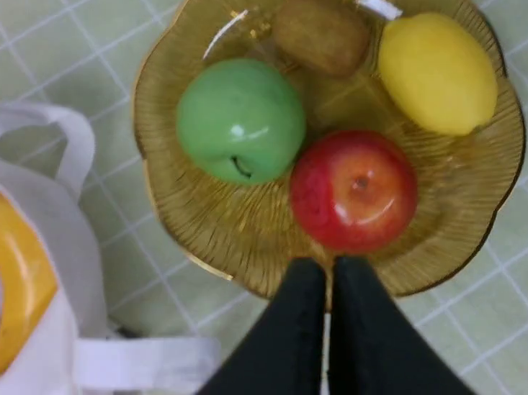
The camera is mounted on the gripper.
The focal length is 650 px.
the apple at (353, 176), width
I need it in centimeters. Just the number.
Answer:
7.3
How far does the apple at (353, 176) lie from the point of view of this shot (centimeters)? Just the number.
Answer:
37.1
